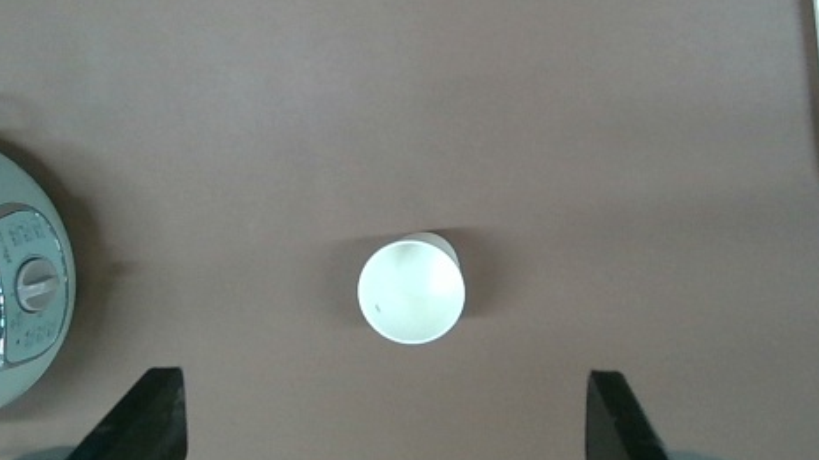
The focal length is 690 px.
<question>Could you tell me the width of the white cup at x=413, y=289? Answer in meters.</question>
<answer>0.079 meters</answer>
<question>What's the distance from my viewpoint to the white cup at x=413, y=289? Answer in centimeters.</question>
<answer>52.0 centimeters</answer>
